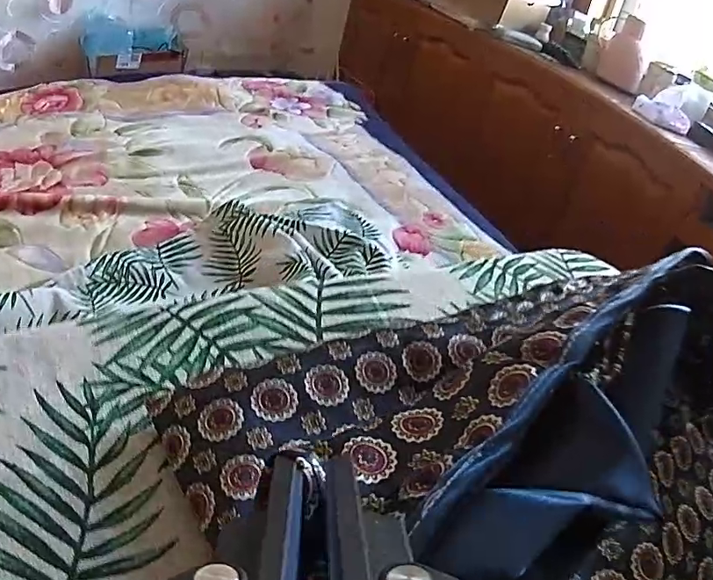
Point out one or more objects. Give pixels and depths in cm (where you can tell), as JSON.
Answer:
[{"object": "wooden cabinet", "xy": [550, 138], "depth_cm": 138.8}, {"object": "small dark navy garment", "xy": [418, 393]}, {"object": "floral quilt", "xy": [84, 164], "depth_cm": 81.4}]

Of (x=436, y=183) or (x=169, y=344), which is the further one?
(x=436, y=183)

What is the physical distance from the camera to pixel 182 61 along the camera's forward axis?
155.6 cm

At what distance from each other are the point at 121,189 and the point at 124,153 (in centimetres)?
12.7

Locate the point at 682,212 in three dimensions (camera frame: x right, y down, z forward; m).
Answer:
(0.781, -0.201, 1.121)

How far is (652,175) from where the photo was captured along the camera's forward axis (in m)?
1.167

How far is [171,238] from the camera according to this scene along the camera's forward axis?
2.346ft

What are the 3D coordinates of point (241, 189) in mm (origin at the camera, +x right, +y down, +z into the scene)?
(-184, -166, 863)

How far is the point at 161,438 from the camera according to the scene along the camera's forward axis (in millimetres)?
179

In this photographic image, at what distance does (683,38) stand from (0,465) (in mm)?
1917

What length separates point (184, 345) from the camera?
224 millimetres

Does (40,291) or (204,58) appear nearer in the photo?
(40,291)

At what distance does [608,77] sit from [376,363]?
1608 millimetres

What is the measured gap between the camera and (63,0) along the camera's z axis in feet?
4.542

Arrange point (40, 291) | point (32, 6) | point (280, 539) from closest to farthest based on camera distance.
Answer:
point (280, 539), point (40, 291), point (32, 6)

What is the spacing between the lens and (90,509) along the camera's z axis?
15.6 cm

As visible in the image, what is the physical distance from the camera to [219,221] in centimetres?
75.6

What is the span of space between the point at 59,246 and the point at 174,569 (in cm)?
62.3
